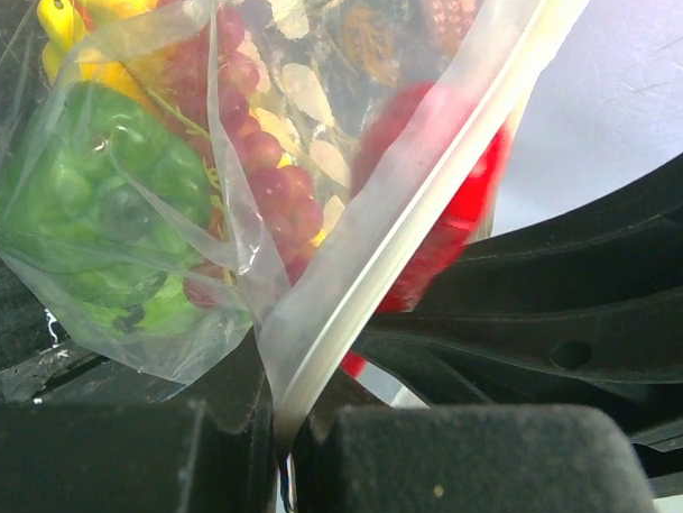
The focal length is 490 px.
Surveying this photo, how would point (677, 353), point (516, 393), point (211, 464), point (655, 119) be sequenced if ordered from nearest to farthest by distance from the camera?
1. point (211, 464)
2. point (677, 353)
3. point (516, 393)
4. point (655, 119)

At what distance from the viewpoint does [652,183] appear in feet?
0.47

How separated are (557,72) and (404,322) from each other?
2.062ft

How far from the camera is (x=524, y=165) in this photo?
2.423ft

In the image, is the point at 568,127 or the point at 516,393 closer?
the point at 516,393

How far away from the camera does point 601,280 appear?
0.497 feet

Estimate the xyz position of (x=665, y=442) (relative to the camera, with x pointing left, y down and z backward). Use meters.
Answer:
(-0.080, 0.046, -0.127)

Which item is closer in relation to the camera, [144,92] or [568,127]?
[144,92]

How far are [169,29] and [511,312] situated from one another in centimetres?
16.2

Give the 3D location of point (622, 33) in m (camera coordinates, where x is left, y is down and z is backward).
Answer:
(-0.332, -0.265, -0.612)

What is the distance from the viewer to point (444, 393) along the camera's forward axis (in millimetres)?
167

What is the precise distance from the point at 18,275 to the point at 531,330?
9.58 inches

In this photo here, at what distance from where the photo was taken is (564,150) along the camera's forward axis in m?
0.70

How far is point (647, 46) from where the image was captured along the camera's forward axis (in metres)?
0.60

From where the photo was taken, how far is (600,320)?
126 millimetres

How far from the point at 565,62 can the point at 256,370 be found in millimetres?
693

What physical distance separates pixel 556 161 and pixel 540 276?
0.62 m

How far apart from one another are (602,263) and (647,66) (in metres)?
0.59

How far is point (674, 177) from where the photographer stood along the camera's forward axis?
13.9 centimetres

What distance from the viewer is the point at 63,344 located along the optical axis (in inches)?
11.56

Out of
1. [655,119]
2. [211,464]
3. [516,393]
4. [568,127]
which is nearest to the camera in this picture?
[211,464]

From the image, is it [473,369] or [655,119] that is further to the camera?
[655,119]

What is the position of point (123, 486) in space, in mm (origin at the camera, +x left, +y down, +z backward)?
(14, 15, -29)
